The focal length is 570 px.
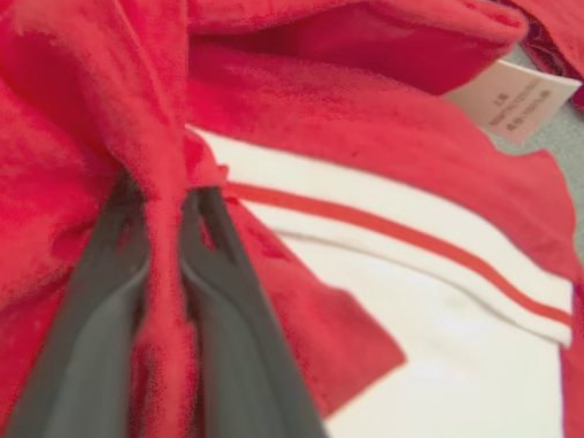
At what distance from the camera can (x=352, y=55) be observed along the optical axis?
12.1cm

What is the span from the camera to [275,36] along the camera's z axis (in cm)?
11.0

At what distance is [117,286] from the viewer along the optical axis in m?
0.07

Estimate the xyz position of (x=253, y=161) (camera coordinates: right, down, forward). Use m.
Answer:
(-0.007, -0.011, 0.110)

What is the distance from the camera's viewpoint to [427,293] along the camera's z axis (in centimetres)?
12.7

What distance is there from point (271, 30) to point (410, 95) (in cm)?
3.9

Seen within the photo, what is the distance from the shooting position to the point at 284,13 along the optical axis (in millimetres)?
102

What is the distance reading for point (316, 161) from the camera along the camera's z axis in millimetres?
117

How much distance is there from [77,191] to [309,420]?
56 mm

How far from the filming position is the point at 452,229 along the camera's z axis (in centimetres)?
13.3

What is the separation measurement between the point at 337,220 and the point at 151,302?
50 millimetres

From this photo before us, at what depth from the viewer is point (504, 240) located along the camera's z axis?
14.4 centimetres

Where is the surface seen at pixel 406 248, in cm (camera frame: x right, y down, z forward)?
(2.2, 0.6, 12.5)

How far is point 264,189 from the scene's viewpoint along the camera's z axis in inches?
4.34

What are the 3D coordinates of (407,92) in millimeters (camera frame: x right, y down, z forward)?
(25, -28, 132)
